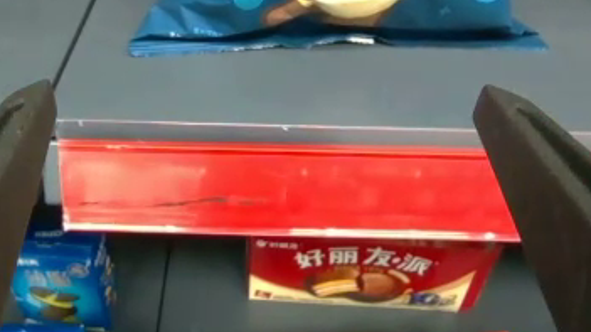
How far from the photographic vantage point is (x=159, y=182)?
24.3cm

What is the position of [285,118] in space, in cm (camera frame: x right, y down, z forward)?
(-0.5, -2.1, 24.8)

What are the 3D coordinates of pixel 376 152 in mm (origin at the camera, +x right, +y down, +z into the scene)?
(34, -6, 249)

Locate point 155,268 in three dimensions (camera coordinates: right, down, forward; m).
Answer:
(-0.165, 0.120, 0.646)

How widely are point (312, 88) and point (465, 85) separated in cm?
7.5

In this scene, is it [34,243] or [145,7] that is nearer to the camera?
[145,7]

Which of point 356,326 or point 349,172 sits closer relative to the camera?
point 349,172

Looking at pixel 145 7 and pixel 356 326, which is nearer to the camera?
pixel 145 7

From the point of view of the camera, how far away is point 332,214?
25.8cm

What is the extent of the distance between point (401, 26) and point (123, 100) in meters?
0.153

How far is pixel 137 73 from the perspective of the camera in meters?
0.263

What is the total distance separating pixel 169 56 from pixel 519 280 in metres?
0.559

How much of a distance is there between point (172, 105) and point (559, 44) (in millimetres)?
213

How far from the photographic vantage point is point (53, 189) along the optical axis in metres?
0.239

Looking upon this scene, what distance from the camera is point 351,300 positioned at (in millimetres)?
649

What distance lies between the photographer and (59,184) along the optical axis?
0.782 feet

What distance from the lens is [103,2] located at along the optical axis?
1.023 ft

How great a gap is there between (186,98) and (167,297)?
0.428 meters

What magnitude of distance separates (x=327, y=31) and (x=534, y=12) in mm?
132

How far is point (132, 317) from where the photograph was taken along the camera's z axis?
23.94 inches

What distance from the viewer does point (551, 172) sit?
0.335 feet
